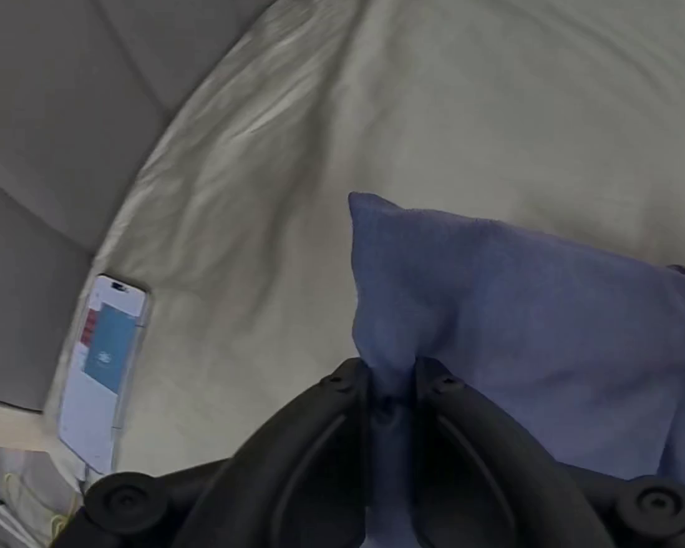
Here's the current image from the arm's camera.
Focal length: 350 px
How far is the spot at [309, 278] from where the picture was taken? 23.2 cm
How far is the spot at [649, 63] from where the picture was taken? 23.4 cm
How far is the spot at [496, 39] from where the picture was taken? 28.1 cm
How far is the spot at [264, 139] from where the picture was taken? 28.6 cm
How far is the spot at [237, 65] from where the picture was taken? 34.2 cm
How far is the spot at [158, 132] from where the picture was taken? 30.9 cm
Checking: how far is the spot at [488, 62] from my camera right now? 27.1 cm
